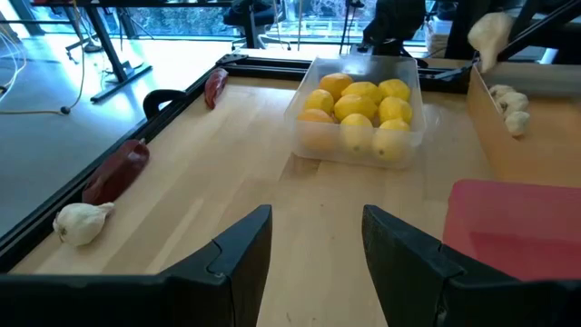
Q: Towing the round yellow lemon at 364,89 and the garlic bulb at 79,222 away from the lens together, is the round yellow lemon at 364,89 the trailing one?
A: no
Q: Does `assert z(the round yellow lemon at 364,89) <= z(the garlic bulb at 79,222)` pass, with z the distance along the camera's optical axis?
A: no
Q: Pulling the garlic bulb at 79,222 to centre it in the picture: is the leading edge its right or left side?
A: right
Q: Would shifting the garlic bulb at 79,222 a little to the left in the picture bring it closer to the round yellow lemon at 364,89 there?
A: no
